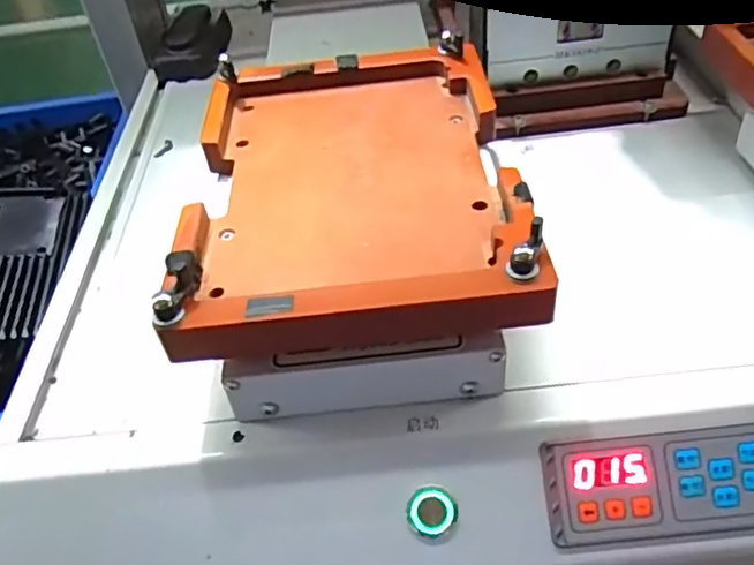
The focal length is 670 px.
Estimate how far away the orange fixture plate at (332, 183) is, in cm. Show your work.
Edges: (154, 299), (556, 297)
Physical size ≈ 20.8 cm
Apparent size = √((556 − 154)² + (299 − 297)²) = 402 px
Distance = focal length × physical size ÷ apparent size = 670 × 20.8 ÷ 402 = 34.7 cm
